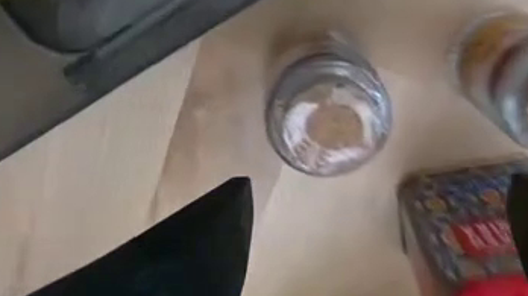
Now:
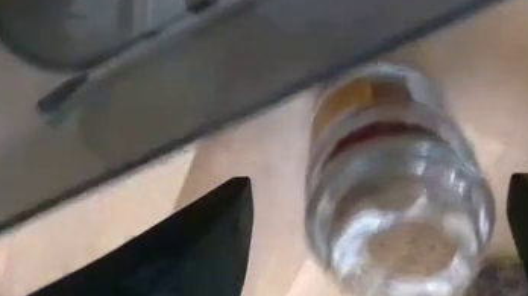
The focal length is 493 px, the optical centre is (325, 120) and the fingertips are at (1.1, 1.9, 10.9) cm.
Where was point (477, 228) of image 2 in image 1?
[378, 112]
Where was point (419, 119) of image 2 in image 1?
[335, 50]
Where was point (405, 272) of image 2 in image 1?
[334, 143]
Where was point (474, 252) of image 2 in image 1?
[378, 129]
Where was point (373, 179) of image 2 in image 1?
[306, 84]
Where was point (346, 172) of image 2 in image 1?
[289, 83]
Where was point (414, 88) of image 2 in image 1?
[333, 34]
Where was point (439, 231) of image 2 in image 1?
[351, 113]
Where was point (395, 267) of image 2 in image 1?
[327, 138]
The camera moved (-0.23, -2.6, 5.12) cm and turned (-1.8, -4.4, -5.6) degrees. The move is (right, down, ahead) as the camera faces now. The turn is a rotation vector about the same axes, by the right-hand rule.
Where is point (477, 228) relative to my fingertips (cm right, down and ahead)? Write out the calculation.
Match in image 1: (378, 112)
Lens distortion: small
Corrected for the turn = (378, 112) rotated by (1.8, 4.4, 5.6) degrees = (418, 103)
Shift in y = 103 − 228 = -125 px
Pixels from centre = 103 − 120 = -17 px
Depth = (focal length × move down − pixels from centre × move ahead) / shift = (493 × (-2.6) − (-17) × 5.12) / (-125) = (-1281.8 − (-87.04)) / (-125) = -1194.76 / (-125) = 9.6 cm
Right of the camera = (x − centre x) × depth / focal length = (477 − 325) × 9.6 / 493 = 3.0 cm
Down from the camera = (y − centre y) × depth / focal length = (228 − 120) × 9.6 / 493 = 2.1 cm
From the fingertips = (right, down, depth) − fingertips = (3.0, 2.1, 9.6) − (1.1, 1.9, 10.9) = (1.9, 0.2, -1.3) cm
Is that point where the fingertips would close? yes
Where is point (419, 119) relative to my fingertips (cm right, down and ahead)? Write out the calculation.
Match in image 1: (335, 50)
Lens distortion: small
Corrected for the turn = (335, 50) rotated by (1.8, 4.4, 5.6) degrees = (381, 37)
Shift in y = 37 − 119 = -82 px
Pixels from centre = 37 − 120 = -83 px
Depth = (focal length × move down − pixels from centre × move ahead) / shift = (493 × (-2.6) − (-83) × 5.12) / (-82) = (-1281.8 − (-424.96)) / (-82) = -856.84 / (-82) = 10.4 cm
Right of the camera = (x − centre x) × depth / focal length = (419 − 325) × 10.4 / 493 = 2.0 cm
Down from the camera = (y − centre y) × depth / focal length = (119 − 120) × 10.4 / 493 = 0.0 cm
From the fingertips = (right, down, depth) − fingertips = (2.0, 0.0, 10.4) − (1.1, 1.9, 10.9) = (0.9, -1.9, -0.5) cm
Is that point where the fingertips would close? no
